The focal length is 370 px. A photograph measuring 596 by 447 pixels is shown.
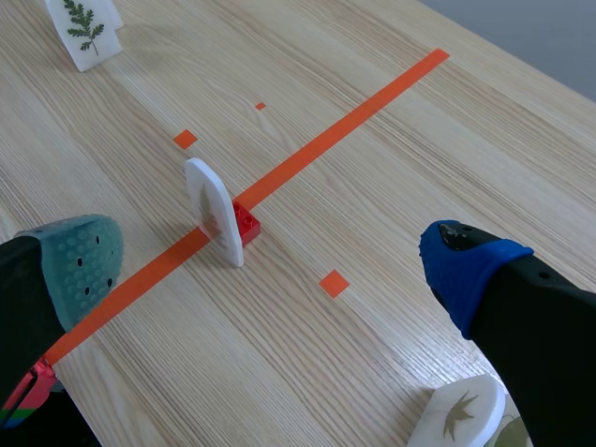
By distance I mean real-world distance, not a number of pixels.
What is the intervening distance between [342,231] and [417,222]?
0.248 ft

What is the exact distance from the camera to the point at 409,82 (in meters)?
0.442

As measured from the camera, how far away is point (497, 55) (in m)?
0.470

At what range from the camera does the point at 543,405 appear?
72mm

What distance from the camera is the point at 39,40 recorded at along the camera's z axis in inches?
17.96

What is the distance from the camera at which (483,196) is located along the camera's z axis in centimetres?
37.4

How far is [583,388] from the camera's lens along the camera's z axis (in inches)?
2.49

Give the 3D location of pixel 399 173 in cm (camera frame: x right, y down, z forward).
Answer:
(10.7, -5.2, 38.2)

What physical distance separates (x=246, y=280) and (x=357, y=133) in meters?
0.202

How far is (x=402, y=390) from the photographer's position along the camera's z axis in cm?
29.2

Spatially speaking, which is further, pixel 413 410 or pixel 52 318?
pixel 413 410

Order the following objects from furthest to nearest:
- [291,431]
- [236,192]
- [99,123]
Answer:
[99,123] > [236,192] > [291,431]

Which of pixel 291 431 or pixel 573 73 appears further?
pixel 573 73

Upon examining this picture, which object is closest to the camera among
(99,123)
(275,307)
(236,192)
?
(275,307)

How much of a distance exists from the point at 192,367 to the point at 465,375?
22.3 cm

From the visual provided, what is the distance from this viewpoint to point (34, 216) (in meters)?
0.348

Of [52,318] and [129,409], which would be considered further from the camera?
[129,409]

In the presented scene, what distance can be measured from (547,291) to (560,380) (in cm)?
1.7

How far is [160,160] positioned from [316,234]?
0.588ft

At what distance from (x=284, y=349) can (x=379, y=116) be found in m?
0.274

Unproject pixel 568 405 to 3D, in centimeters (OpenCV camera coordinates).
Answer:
(5.0, 3.4, 6.7)

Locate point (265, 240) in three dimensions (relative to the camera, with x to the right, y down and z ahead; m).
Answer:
(-0.030, 0.016, 0.345)

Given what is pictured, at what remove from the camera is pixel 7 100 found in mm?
411
